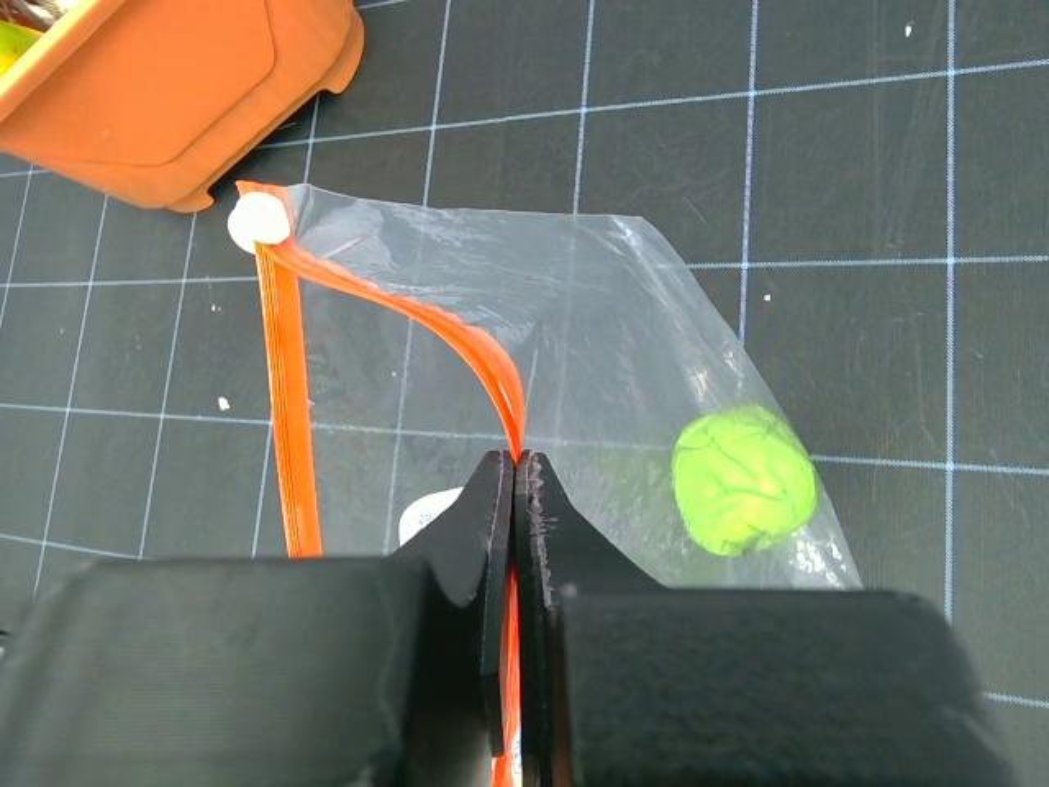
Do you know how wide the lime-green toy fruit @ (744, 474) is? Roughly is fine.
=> I'd put it at 6 centimetres.
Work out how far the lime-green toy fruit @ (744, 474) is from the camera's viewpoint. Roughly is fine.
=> Somewhere near 29 centimetres.
